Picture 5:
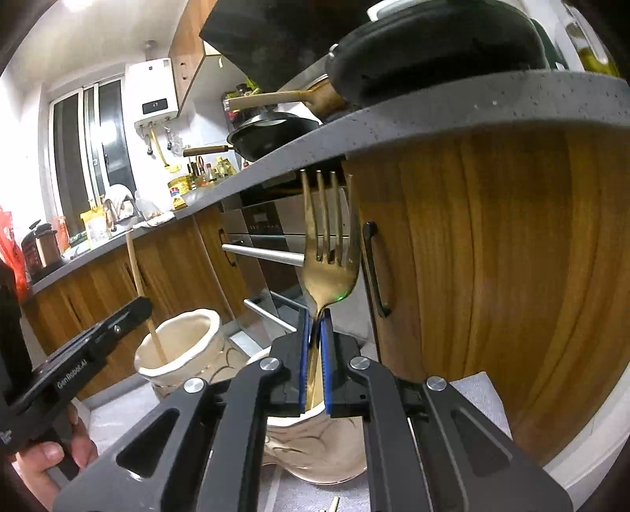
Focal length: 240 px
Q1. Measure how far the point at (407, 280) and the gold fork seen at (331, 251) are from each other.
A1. The distance of the point at (407, 280) from the gold fork seen at (331, 251) is about 0.21 m.

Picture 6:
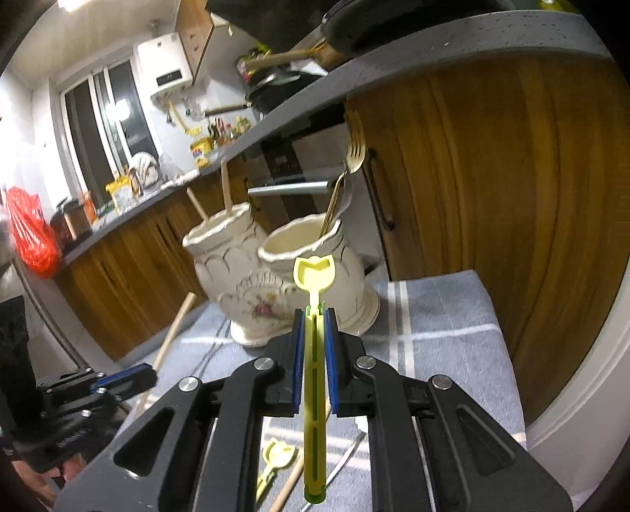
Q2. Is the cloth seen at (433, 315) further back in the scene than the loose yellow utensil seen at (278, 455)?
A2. Yes.

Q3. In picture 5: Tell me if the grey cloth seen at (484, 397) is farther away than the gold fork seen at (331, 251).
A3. Yes.

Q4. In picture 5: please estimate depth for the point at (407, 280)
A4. Seen from the camera, the point at (407, 280) lies at a depth of 0.31 m.

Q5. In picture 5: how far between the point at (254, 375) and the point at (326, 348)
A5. The distance separating the point at (254, 375) and the point at (326, 348) is roughly 0.03 m.

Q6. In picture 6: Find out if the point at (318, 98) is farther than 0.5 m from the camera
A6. No.

